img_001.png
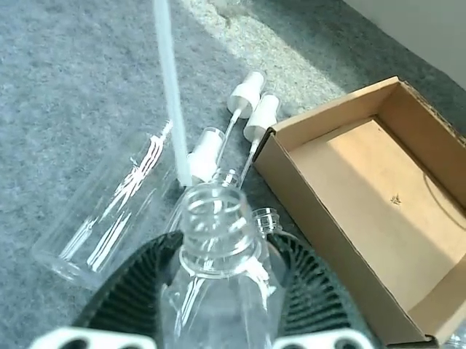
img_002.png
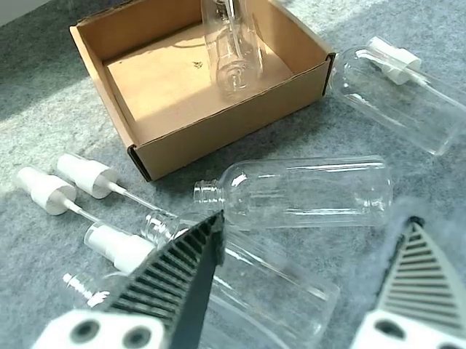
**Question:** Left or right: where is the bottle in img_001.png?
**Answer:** left

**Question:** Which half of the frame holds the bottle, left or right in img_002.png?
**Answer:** right

